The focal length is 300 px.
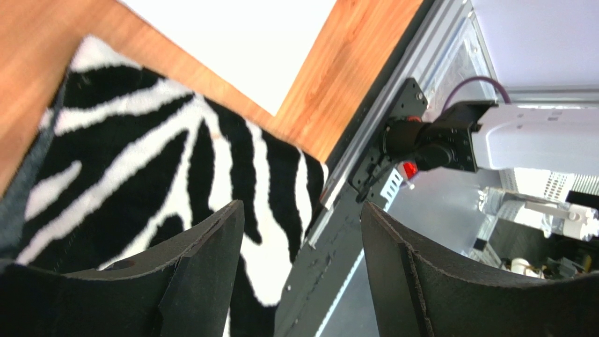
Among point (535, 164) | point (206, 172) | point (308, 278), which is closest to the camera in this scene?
point (206, 172)

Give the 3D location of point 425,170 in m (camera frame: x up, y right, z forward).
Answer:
(0.002, 0.161, 0.400)

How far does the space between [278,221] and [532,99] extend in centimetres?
62.3

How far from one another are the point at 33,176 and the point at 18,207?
2.6 centimetres

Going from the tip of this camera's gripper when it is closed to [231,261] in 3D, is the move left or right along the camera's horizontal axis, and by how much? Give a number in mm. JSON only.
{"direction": "left", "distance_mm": 28}

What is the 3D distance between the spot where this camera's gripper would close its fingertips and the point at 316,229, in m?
0.282

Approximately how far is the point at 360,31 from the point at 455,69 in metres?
0.248

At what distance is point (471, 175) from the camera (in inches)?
26.55

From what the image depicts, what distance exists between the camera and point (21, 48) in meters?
0.216

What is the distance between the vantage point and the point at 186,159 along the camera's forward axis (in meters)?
0.249

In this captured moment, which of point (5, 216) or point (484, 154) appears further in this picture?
point (484, 154)

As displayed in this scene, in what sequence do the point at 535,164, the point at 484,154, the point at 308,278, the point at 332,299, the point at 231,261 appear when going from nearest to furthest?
the point at 231,261 → the point at 535,164 → the point at 484,154 → the point at 308,278 → the point at 332,299

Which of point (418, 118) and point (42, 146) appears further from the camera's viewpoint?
point (418, 118)

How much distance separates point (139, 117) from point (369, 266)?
0.204 meters

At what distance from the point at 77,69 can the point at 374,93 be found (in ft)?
1.159

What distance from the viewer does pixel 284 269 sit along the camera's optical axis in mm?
343

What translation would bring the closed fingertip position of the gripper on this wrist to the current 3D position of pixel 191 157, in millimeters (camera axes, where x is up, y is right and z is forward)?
(31, -93, 103)

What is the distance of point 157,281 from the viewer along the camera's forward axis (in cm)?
6.2

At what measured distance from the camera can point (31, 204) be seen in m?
0.215

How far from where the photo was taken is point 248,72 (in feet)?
1.054

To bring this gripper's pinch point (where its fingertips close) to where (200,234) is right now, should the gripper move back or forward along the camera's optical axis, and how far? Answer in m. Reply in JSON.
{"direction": "back", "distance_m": 0.052}

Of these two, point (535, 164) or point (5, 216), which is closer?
point (5, 216)

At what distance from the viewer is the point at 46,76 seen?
226 mm

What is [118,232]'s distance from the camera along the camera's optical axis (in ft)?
0.748

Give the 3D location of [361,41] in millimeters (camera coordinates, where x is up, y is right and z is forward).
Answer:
(175, 77, 408)

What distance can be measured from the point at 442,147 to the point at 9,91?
402mm

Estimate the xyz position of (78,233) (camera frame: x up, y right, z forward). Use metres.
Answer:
(-0.045, -0.162, 0.216)
